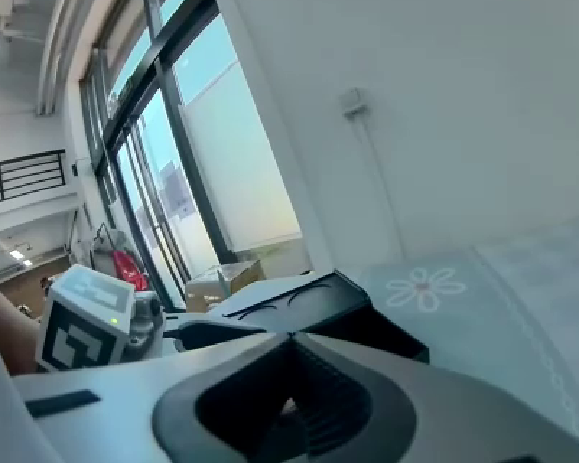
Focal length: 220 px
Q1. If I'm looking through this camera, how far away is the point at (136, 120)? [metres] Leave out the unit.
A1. 1.848

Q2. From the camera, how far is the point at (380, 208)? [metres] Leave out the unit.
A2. 0.733

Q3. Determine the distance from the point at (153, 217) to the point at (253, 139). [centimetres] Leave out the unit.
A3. 147.7

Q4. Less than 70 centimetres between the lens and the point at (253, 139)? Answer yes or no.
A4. no

